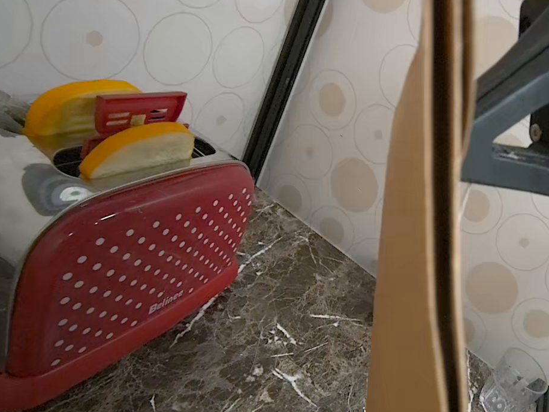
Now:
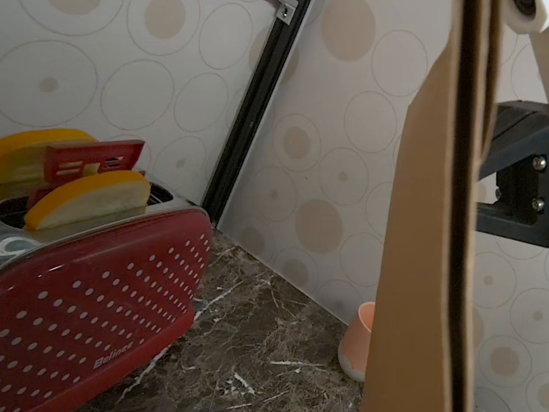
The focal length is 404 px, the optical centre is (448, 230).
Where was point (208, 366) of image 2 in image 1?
[253, 317]
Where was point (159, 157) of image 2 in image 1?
[200, 113]
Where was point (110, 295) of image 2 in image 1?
[161, 244]
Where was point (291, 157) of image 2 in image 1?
[327, 114]
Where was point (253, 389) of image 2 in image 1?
[295, 340]
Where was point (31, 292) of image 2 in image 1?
[89, 239]
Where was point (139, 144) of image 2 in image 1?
[181, 96]
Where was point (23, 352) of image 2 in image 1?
[85, 295]
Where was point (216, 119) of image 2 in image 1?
[253, 75]
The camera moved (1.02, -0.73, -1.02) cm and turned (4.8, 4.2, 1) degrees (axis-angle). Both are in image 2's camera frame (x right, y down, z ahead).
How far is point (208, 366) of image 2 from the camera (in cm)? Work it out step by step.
Match in image 1: (253, 317)
Lens distortion: small, but non-square pixels can throw off triangulation
Depth by eye ≈ 53.2 cm
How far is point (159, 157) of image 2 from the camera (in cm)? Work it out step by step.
Match in image 1: (200, 113)
Lens distortion: small, but non-square pixels can throw off triangulation
Depth by eye ≈ 66.4 cm
